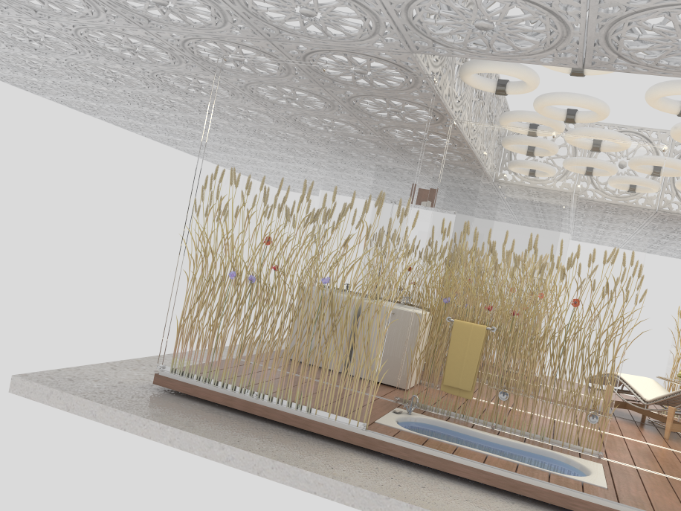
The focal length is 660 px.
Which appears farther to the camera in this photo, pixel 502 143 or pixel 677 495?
pixel 502 143

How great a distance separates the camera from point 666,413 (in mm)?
8584

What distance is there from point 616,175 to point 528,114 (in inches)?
69.9

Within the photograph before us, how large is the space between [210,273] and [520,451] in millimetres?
2857

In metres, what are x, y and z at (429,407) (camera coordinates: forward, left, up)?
(5.85, -0.79, -1.35)

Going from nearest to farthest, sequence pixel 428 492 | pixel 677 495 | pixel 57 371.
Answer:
pixel 428 492
pixel 677 495
pixel 57 371

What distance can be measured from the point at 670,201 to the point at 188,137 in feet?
27.2

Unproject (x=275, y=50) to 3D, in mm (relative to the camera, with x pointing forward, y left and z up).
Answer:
(5615, 551, 1731)

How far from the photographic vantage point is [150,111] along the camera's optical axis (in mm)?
10143

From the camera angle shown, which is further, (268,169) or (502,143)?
(502,143)

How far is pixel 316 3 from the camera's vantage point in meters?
4.34

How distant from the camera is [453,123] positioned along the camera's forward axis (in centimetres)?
594

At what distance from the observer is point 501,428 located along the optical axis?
5635mm

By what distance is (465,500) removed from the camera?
4180mm

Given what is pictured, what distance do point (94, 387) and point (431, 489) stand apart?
8.73 feet

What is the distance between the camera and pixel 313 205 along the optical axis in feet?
16.3

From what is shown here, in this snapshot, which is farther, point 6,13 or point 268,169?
point 6,13

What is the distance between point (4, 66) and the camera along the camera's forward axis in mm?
8885

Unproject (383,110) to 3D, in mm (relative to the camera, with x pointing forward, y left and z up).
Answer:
(4848, -313, 1061)

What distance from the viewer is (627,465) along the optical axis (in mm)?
5348

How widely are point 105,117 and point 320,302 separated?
860 cm

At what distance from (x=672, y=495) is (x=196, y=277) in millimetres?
3885

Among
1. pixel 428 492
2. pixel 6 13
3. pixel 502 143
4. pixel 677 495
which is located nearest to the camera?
pixel 428 492
